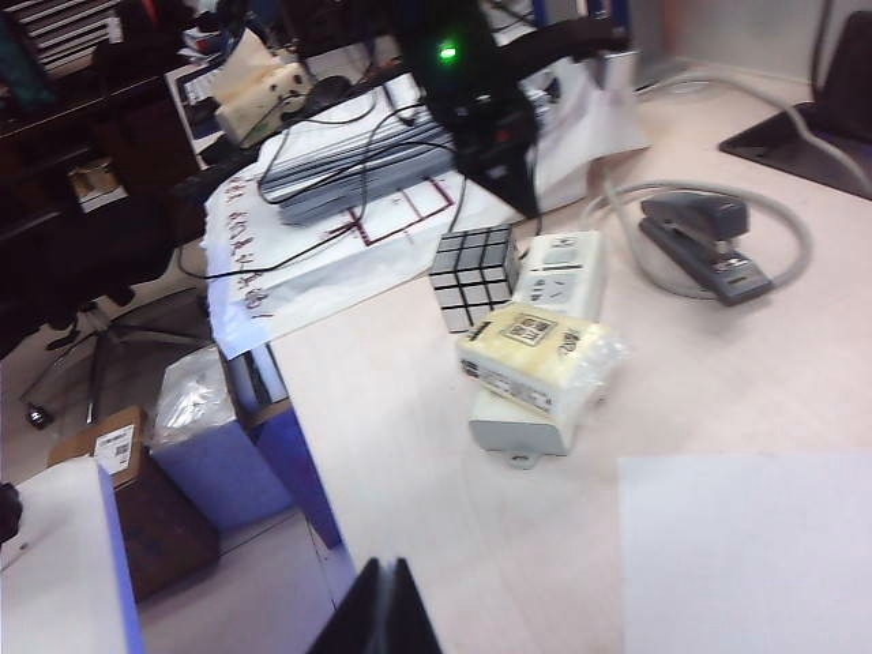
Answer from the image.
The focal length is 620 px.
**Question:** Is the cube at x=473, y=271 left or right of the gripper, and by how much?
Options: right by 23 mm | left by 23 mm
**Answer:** right by 23 mm

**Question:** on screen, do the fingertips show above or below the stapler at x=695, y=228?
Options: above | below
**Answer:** below

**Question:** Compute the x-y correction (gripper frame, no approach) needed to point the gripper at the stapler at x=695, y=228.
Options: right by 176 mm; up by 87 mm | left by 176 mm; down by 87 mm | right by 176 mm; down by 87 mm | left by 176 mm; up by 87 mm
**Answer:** right by 176 mm; down by 87 mm

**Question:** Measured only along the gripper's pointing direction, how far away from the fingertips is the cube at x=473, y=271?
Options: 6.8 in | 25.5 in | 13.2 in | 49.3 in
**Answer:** 13.2 in

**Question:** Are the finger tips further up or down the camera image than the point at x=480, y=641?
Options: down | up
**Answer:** up

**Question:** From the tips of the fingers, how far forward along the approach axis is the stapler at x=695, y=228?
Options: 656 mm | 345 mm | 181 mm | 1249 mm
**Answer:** 345 mm

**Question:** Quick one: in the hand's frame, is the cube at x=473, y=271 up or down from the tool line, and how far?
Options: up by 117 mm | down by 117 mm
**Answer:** down by 117 mm

